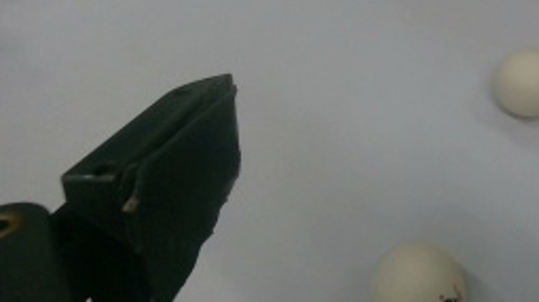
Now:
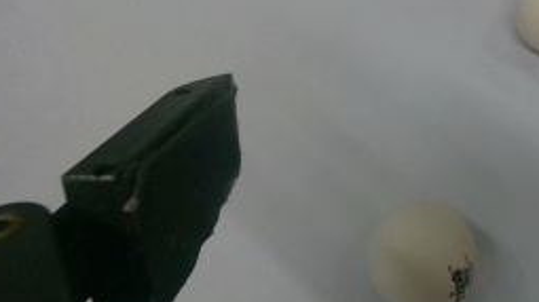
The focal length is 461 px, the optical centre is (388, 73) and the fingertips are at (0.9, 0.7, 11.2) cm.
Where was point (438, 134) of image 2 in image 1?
[427, 186]
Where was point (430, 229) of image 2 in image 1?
[420, 262]
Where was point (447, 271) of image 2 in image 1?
[438, 300]
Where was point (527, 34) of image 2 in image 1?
[504, 100]
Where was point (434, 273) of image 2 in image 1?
out of view
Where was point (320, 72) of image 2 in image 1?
[315, 133]
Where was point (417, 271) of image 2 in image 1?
[408, 301]
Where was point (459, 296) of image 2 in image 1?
out of view
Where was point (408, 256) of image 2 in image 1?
[400, 287]
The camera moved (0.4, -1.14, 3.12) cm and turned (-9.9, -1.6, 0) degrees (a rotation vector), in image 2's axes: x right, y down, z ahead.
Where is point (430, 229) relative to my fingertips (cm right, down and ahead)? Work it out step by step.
In image 1: (420, 262)
Lens distortion: small
With the camera's turn undone = (420, 262) rotated by (9.9, 1.6, 0) degrees = (431, 175)
Parallax in y = 175 - 229 = -54 px
Pixels from centre = 175 - 73 = 102 px
Depth = (focal length * move down - pixels from centre * move ahead) / parallax = (461 * (-1.14) - 102 * 3.12) / (-54) = (-525.54 - 318.24) / (-54) = -843.78 / (-54) = 15.6 cm
Right of the camera = (x - centre x) * depth / focal length = (430 - 388) * 15.6 / 461 = 1.4 cm
Down from the camera = (y - centre y) * depth / focal length = (229 - 73) * 15.6 / 461 = 5.3 cm
From the fingertips = (right, down, depth) - fingertips = (1.4, 5.3, 15.6) - (0.9, 0.7, 11.2) = (0.5, 4.6, 4.4) cm
Between the fingers? no
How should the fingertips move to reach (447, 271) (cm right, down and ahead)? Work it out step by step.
In image 1: (438, 300)
Lens distortion: small
With the camera's turn undone = (438, 300) rotated by (9.9, 1.6, 0) degrees = (447, 209)
Parallax in y = 209 - 271 = -62 px
Pixels from centre = 209 - 73 = 136 px
Depth = (focal length * move down - pixels from centre * move ahead) / parallax = (461 * (-1.14) - 136 * 3.12) / (-62) = (-525.54 - 424.32) / (-62) = -949.86 / (-62) = 15.3 cm
Right of the camera = (x - centre x) * depth / focal length = (447 - 388) * 15.3 / 461 = 2.0 cm
Down from the camera = (y - centre y) * depth / focal length = (271 - 73) * 15.3 / 461 = 6.6 cm
From the fingertips = (right, down, depth) - fingertips = (2.0, 6.6, 15.3) - (0.9, 0.7, 11.2) = (1.1, 5.9, 4.1) cm
Between the fingers? no
